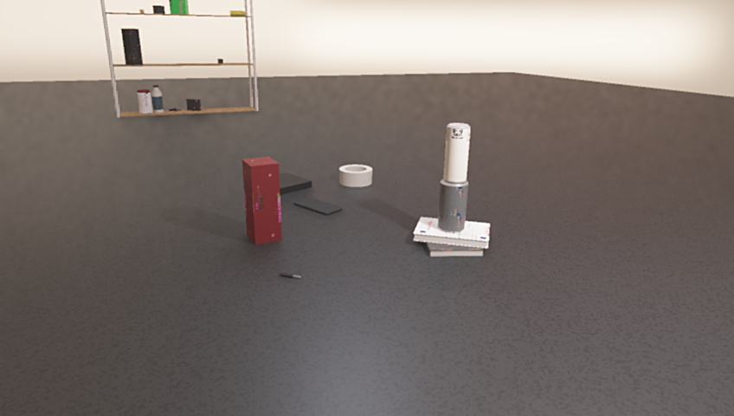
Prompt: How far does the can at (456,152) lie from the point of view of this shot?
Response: ~1.18 m.

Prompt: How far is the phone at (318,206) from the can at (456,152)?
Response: ~0.49 m.

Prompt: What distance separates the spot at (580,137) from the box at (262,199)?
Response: ~1.96 m.

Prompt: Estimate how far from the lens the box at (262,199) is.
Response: ~1.22 m.

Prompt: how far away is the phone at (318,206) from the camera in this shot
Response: ~1.50 m.

